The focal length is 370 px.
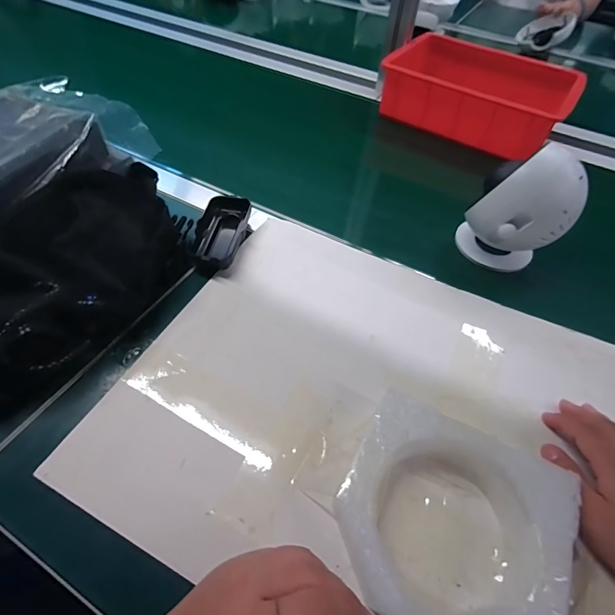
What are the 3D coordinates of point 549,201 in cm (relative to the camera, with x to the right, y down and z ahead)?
(23.7, -10.3, 35.9)

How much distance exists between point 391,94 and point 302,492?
0.62 meters

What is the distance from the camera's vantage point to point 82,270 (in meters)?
0.34

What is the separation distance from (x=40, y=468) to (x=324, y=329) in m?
0.26

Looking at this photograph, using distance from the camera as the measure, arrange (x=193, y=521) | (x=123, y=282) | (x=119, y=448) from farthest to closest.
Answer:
(x=123, y=282) > (x=119, y=448) > (x=193, y=521)

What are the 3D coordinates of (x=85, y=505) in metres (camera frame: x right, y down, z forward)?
(-0.161, 0.143, 0.266)

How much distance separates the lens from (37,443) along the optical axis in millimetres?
291

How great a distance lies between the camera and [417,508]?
0.915ft

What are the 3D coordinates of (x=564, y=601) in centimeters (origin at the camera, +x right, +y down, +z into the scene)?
(15.4, 17.6, 22.1)

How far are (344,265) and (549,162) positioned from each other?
0.732ft

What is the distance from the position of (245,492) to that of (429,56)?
0.77 meters

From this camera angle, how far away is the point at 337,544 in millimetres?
262

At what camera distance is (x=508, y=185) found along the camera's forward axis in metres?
0.37

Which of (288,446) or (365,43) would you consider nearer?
(288,446)

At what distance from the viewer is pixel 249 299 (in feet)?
1.28

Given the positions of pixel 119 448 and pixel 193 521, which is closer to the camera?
pixel 193 521

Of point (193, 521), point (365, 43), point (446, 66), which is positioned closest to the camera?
point (193, 521)

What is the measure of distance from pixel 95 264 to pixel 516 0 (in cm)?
148.1

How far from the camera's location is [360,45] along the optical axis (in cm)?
111.8

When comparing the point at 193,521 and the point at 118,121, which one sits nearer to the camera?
the point at 193,521

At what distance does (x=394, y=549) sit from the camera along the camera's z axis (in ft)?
0.86

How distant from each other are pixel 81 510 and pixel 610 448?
1.289 feet

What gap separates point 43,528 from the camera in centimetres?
25.6
